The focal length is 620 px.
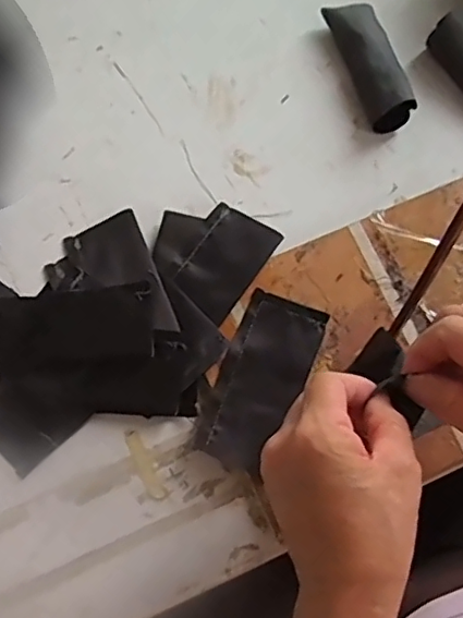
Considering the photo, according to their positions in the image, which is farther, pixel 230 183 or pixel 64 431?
pixel 230 183

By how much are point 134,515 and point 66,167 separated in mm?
258

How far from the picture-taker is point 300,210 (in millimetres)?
463

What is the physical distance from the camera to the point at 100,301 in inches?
16.82

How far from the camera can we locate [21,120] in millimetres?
481

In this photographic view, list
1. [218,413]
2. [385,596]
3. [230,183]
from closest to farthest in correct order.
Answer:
[385,596] < [218,413] < [230,183]

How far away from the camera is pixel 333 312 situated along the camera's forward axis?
42.0cm

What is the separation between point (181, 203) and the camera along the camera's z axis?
460mm

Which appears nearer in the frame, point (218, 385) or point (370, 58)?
point (218, 385)

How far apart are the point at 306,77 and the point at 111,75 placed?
5.89 inches

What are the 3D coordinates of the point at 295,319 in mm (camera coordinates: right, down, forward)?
(44, 9, 417)

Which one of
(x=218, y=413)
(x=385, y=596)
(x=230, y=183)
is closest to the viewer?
(x=385, y=596)

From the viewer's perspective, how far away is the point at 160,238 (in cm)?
44.6

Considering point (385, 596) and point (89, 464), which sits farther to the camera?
point (89, 464)

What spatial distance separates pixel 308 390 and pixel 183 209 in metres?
0.22

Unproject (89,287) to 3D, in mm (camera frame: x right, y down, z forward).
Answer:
(-97, -13, 434)

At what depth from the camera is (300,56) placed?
0.50 m

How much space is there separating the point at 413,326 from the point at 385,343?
34 mm

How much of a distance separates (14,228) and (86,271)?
66 millimetres

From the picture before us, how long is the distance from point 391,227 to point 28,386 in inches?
10.70

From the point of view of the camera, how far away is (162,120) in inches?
19.18

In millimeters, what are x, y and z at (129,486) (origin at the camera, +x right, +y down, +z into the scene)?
(-67, 118, 397)

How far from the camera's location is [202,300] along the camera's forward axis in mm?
420
